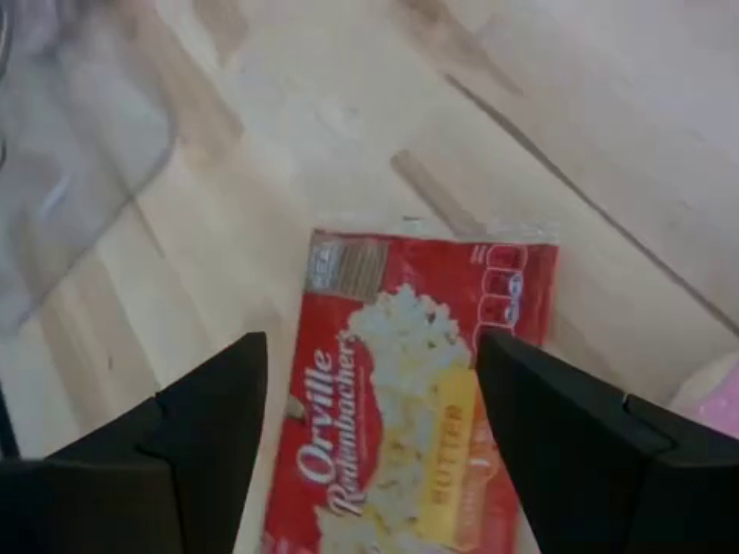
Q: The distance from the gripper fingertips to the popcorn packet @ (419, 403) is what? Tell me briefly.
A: Distance is 8.7 cm.
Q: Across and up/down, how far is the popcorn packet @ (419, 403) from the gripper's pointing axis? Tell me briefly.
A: Shift 2.1 cm right and 5.6 cm down.
